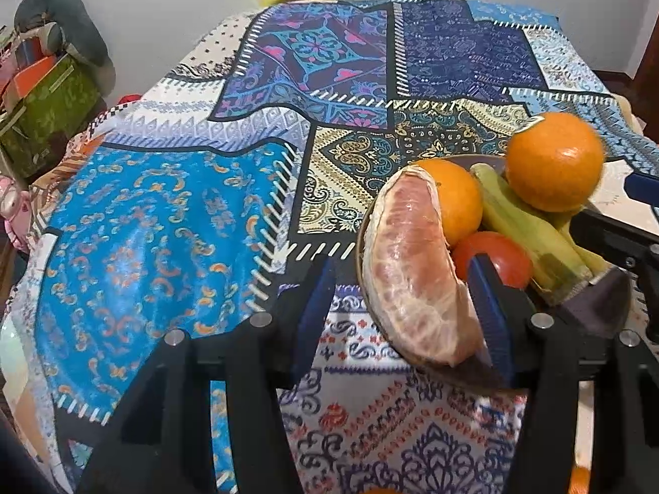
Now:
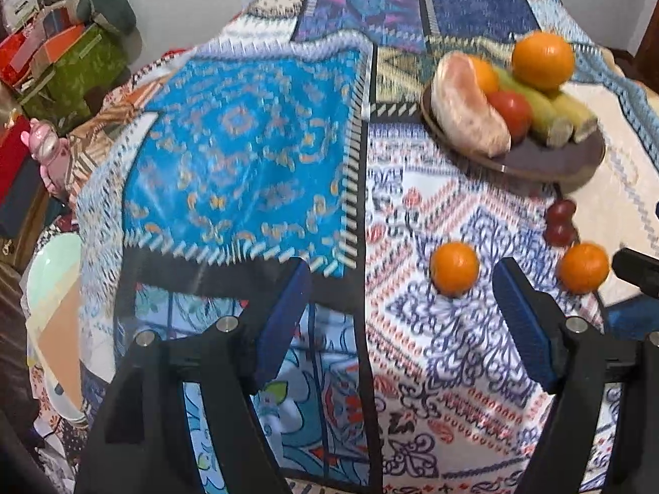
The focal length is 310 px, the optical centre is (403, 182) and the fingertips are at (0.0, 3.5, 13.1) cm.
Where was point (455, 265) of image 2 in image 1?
out of view
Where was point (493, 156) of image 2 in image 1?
[457, 363]
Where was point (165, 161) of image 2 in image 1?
[61, 314]
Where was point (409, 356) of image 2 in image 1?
out of view
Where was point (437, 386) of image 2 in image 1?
out of view
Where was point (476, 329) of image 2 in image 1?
out of view
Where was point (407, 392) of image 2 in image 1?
out of view
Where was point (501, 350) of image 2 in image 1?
out of view
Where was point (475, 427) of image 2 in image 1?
out of view
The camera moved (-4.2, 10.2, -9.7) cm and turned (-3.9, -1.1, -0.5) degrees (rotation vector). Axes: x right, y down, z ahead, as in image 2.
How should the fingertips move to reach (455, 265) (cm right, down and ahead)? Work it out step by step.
Match in image 1: out of view, so can't triangulate
Estimated depth ~ 17.9 cm
Right of the camera ~ 3.1 cm
Down from the camera ~ 5.0 cm
Offset = (right, down, depth) - fingertips = (3.1, 5.0, 17.9) - (0.0, 3.5, 13.1) = (3.1, 1.5, 4.8) cm
Would the fingertips close on that exact spot? no
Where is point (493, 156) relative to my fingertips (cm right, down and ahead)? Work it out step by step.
Match in image 1: (457, 363)
Lens distortion: too large to triangulate
Estimated depth ~ 23.5 cm
Right of the camera ~ 7.0 cm
Down from the camera ~ -2.0 cm
Offset = (right, down, depth) - fingertips = (7.0, -2.0, 23.5) - (0.0, 3.5, 13.1) = (7.0, -5.5, 10.4) cm
Would the fingertips close on that exact spot? no
